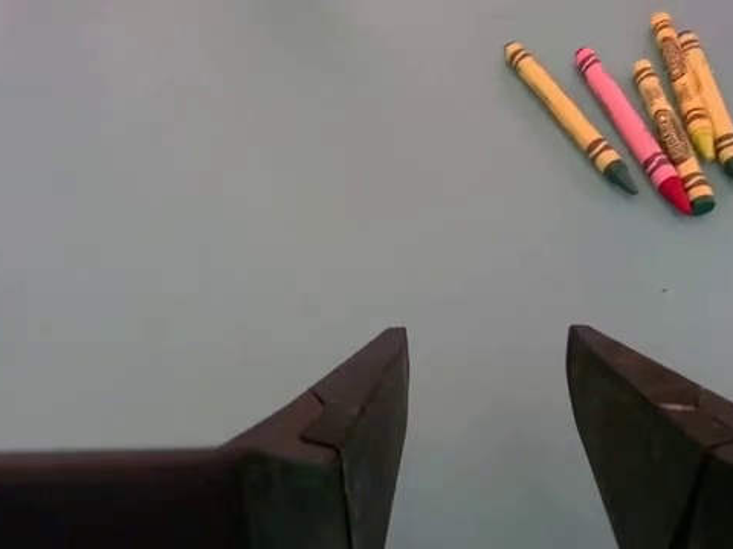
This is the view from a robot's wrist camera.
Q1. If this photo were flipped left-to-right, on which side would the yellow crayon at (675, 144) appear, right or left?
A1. left

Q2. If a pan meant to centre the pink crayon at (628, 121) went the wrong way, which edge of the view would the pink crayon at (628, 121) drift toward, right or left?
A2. right

